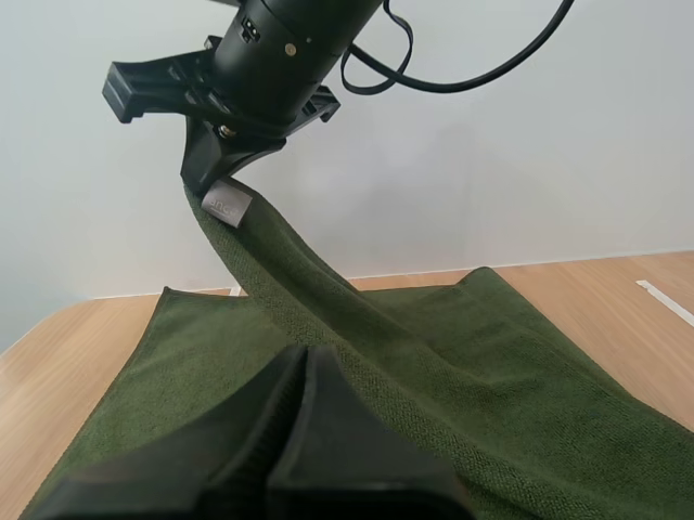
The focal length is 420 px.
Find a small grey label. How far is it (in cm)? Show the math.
Position in the image: (228, 203)
Opposite edges: (207, 192), (244, 212)
Apparent size = sqrt((244 - 207)**2 + (212 - 192)**2) = 42 px
Physical size ~ 2.7 cm
Distance = focal length * physical size / apparent size = 420 * 2.7 / 42 = 27.0 cm
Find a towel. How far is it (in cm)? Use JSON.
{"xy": [509, 368], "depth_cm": 33.6}
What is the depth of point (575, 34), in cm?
39.1
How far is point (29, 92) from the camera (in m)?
0.401
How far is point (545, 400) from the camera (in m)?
0.303
